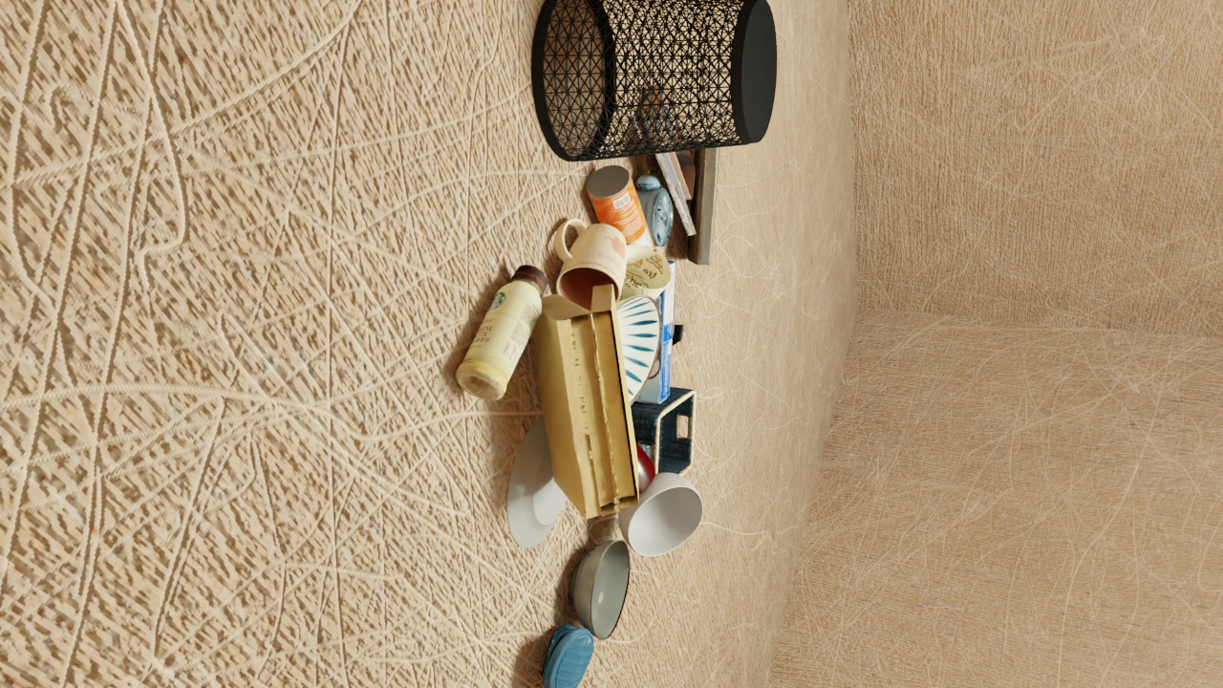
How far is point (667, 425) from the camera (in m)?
1.425
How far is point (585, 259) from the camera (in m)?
1.099
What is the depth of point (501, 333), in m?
0.948
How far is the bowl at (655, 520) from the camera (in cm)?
134.3
